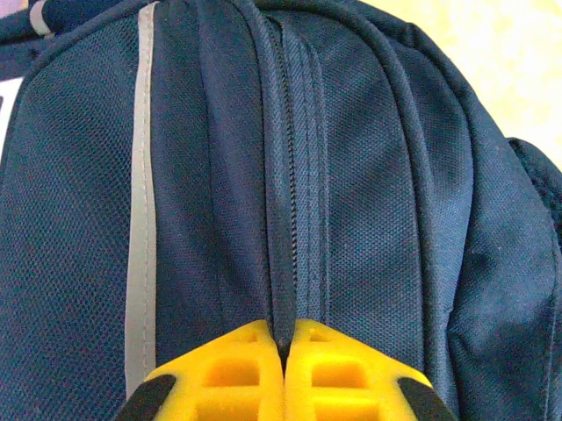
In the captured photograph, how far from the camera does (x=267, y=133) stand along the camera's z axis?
0.094m

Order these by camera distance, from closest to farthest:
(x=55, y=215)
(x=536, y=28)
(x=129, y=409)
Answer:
1. (x=129, y=409)
2. (x=55, y=215)
3. (x=536, y=28)

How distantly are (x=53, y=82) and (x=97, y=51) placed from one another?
0.024 metres

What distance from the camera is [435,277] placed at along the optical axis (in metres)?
0.106

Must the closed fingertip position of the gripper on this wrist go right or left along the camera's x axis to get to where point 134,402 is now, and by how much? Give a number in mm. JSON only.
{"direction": "left", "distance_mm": 25}

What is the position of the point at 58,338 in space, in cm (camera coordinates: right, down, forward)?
(-8.0, 4.6, 12.3)

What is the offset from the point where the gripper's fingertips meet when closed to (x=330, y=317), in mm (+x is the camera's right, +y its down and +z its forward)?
(14, 3, 9)

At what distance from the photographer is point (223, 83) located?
0.107 m

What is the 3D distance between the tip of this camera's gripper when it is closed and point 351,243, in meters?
0.031

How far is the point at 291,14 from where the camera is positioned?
12.6 centimetres

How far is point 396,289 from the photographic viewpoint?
0.346 ft

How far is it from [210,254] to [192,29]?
0.272 feet

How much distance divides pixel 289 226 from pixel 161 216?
52 millimetres

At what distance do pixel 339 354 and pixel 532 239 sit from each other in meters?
0.099

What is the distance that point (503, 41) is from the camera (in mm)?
209

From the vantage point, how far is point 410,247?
4.21 inches

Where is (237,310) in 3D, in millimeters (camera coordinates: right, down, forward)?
(-14, 31, 107)

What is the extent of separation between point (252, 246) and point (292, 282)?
15mm

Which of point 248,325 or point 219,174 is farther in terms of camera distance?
point 219,174

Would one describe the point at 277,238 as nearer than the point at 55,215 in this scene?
Yes

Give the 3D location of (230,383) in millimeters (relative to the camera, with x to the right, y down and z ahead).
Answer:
(-11, 37, 73)

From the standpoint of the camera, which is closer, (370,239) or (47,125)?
(370,239)

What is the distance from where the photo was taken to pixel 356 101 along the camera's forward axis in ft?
0.366

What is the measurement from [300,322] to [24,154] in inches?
5.21

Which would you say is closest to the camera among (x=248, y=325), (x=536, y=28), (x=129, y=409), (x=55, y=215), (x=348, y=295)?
(x=129, y=409)

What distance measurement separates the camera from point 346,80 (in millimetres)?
113

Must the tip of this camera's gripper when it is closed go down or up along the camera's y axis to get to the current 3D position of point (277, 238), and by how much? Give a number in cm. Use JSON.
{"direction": "up", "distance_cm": 2.2}
